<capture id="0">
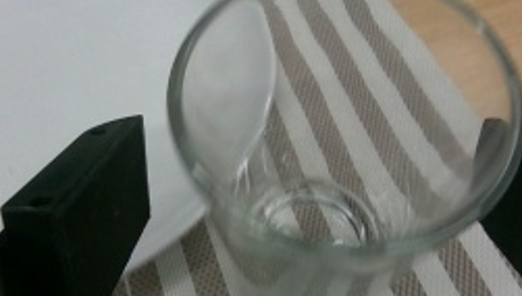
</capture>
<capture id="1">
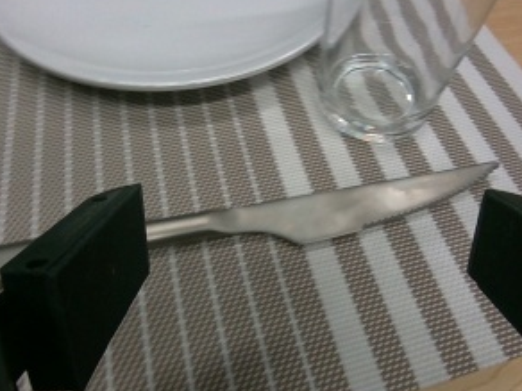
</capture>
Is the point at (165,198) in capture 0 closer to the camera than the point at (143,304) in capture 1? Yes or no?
No.

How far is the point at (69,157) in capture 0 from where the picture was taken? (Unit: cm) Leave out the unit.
8.1

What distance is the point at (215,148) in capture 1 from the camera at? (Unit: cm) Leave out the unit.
17.7

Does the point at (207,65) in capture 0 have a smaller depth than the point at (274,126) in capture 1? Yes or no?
Yes.

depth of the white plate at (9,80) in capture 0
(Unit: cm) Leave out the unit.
21.5

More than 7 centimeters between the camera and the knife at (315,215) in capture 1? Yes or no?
Yes.

